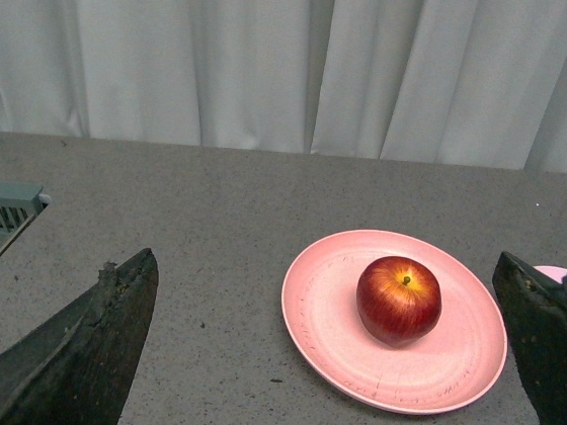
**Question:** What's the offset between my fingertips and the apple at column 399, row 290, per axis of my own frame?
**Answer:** 0.095 m right; 0.198 m down; 0.195 m forward

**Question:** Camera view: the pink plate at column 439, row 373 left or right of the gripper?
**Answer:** Right

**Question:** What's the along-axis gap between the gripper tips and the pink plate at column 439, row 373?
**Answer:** Approximately 0.161 m

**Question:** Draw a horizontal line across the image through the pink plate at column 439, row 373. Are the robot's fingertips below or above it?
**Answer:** Above

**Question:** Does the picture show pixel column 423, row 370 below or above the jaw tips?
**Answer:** Below

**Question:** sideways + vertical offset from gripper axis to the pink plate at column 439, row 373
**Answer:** 0.136 m right; 0.271 m down

